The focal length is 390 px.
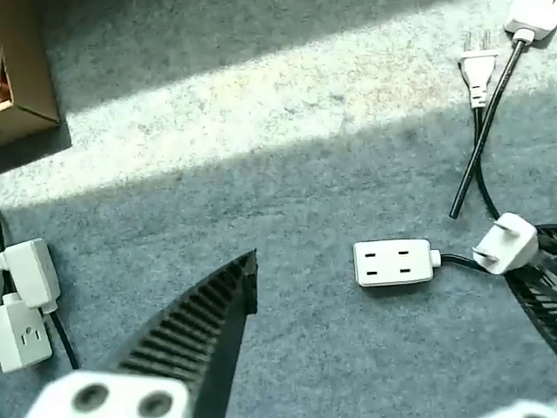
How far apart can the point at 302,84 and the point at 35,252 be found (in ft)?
0.756

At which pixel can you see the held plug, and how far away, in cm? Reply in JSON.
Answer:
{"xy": [503, 246], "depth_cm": 14.9}

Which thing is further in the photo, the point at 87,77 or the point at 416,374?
the point at 87,77

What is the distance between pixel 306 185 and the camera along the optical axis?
0.286m

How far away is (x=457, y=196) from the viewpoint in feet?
0.854

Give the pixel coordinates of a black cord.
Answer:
[478, 149]

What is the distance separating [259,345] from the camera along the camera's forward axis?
0.287 metres

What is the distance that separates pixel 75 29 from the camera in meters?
0.321

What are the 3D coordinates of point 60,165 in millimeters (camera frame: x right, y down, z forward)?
(-176, -36, 318)

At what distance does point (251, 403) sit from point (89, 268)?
16.2 cm

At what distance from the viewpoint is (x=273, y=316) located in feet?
0.939

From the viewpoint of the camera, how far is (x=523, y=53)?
26.4 cm

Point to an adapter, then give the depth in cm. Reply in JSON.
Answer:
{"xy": [22, 306], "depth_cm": 29.6}

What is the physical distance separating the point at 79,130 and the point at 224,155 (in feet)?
0.404

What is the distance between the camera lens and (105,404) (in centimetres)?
6.9

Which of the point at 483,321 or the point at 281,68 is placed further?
the point at 281,68

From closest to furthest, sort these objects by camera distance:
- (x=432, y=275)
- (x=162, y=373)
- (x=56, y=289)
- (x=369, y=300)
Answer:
(x=162, y=373) → (x=432, y=275) → (x=369, y=300) → (x=56, y=289)

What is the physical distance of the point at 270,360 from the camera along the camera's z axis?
0.285 metres

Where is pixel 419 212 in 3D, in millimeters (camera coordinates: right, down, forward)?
(97, 2, 272)

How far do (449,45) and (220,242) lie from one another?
21.3 centimetres
